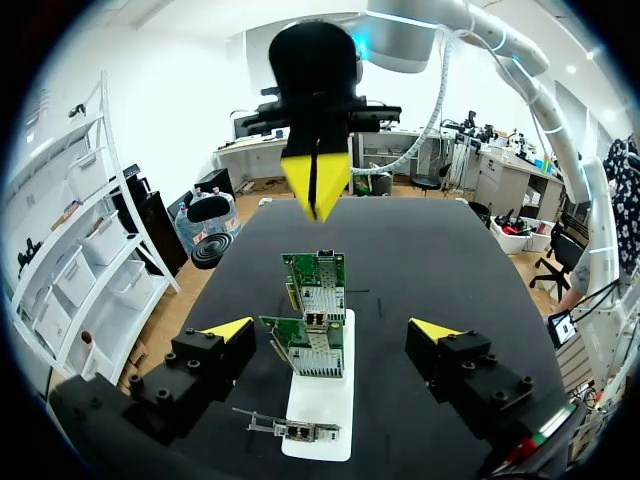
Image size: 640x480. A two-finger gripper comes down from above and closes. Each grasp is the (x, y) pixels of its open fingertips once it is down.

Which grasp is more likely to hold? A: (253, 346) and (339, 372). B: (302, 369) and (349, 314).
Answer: B

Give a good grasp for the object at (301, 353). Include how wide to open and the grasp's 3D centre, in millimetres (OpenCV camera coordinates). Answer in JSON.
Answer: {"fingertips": [[258, 344], [353, 333]], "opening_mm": 82, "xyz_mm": [-21, 81, 163]}

